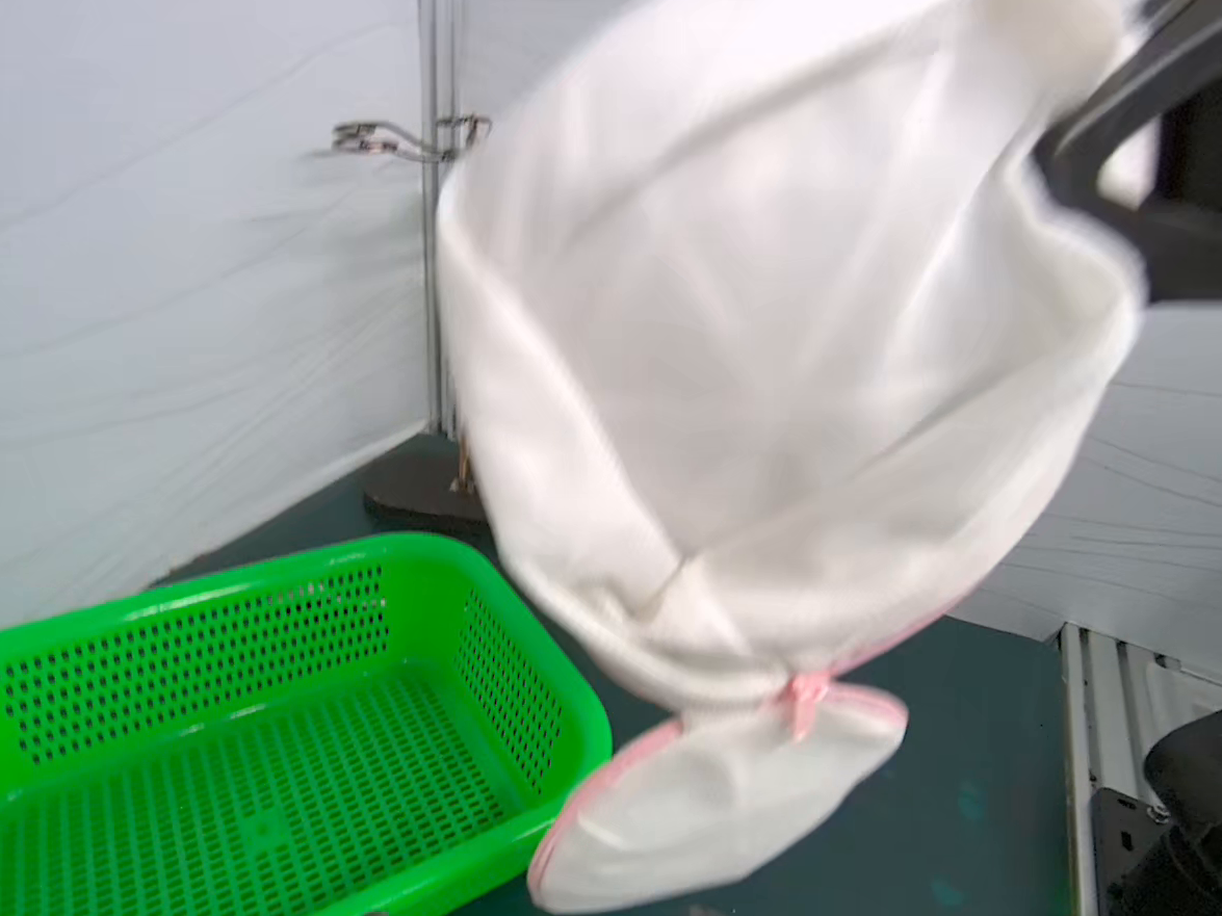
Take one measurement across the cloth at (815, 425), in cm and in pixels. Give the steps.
True size ~ 12.8 cm
Edge pixels: (469, 442), (1093, 412)
Size in pixels = sqrt((1093 - 469)**2 + (442 - 412)**2) = 625 px
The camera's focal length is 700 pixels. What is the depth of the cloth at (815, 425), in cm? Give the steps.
Distance from the camera = focal length * true size / size in pixels = 700 * 12.8 / 625 = 14.3 cm
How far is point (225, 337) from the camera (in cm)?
63.3
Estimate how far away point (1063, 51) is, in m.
0.130
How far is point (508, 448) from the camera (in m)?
0.152
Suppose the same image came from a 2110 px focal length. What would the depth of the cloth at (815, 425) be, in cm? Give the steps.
Distance from the camera = focal length * true size / size in pixels = 2110 * 12.8 / 625 = 43.2 cm
